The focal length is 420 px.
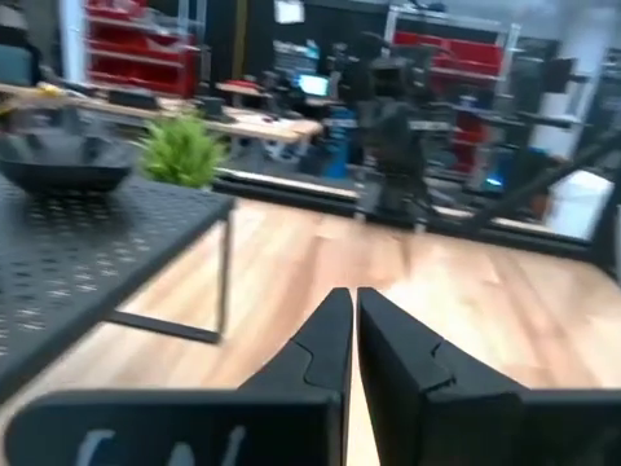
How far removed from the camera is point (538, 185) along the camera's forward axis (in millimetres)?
700

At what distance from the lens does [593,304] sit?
55.6 centimetres

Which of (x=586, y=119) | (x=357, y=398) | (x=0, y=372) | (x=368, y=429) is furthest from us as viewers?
(x=586, y=119)

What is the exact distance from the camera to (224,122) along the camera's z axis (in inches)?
80.21

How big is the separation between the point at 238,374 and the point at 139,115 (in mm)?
1996

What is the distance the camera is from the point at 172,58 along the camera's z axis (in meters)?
4.584

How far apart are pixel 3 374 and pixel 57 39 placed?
5.321 metres

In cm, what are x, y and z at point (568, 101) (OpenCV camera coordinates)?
(225.5, -114.7, 360.1)

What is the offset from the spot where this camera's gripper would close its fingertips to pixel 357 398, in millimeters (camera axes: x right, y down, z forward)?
(26, 113, 227)

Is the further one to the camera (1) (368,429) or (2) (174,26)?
(2) (174,26)

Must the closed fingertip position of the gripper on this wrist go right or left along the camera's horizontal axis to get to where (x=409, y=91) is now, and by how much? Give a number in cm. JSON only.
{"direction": "right", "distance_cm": 12.5}

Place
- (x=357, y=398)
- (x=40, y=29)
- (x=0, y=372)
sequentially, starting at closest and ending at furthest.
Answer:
(x=0, y=372), (x=357, y=398), (x=40, y=29)

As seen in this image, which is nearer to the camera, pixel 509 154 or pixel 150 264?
pixel 150 264

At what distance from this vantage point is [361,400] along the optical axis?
0.335m

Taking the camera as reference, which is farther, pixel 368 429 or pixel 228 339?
pixel 228 339

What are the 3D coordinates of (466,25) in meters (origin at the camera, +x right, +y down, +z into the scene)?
(1.418, -1.888, 3.777)

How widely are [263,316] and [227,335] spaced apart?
49 millimetres

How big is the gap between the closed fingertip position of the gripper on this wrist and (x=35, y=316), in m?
0.131

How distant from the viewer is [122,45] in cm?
455.9

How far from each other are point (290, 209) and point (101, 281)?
0.574 meters

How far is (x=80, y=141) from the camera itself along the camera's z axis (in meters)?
0.310

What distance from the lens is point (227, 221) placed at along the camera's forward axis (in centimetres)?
33.6

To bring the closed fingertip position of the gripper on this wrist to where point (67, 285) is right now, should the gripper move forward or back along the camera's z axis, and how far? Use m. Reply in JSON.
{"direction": "forward", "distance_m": 0.076}

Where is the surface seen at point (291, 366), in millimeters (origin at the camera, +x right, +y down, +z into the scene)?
(-3, 21, 65)

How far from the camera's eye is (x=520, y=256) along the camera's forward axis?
692 millimetres

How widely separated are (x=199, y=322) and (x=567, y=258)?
2.095 ft

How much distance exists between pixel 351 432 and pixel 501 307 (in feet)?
0.995
